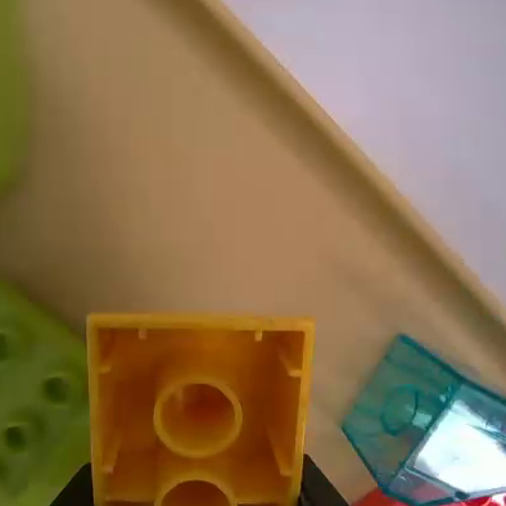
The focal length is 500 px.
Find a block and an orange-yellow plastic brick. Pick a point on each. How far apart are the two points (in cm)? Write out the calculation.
Block: at (421, 424), depth ≈ 12.2 cm
Orange-yellow plastic brick: at (199, 397), depth ≈ 8.5 cm
Offset across the image ≈ 5.7 cm
Depth offset = 12.2 - 8.5 = 3.7 cm
Distance = sqrt(offset across the image^2 + depth offset^2) = sqrt(5.7^2 + 3.7^2) = 6.8 cm
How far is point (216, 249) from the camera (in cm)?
12.9
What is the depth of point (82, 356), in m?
0.12
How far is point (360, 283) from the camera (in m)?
0.13
